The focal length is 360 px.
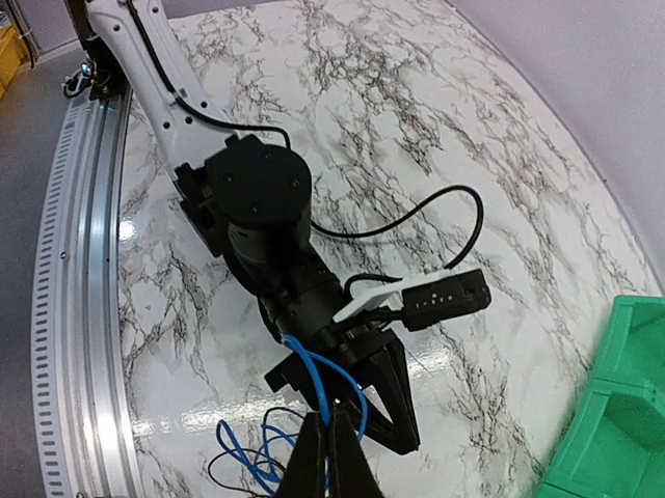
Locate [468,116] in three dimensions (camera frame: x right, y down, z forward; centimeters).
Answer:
(22.0, -19.8, 49.4)

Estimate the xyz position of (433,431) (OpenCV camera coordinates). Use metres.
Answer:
(0.102, 0.172, 0.293)

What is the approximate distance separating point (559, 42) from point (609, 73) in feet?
0.402

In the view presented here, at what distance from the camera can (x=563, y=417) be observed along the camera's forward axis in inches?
11.60

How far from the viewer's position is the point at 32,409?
27.0cm

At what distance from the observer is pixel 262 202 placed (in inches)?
7.48

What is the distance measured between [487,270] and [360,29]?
51.1 centimetres

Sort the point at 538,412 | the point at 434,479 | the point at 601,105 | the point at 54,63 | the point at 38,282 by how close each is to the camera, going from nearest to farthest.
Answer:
the point at 434,479 < the point at 538,412 < the point at 38,282 < the point at 601,105 < the point at 54,63

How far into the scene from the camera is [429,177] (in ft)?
1.408

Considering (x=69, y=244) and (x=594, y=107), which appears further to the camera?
(x=594, y=107)

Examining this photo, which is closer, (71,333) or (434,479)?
(434,479)

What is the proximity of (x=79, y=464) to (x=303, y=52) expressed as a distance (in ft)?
2.158

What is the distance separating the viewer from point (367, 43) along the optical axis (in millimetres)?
577

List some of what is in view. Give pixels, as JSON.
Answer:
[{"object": "blue cable", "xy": [318, 386]}]

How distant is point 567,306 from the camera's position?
13.98 inches

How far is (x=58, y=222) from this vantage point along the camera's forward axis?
1.240ft

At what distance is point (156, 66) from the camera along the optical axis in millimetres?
230

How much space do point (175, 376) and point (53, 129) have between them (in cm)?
47.3
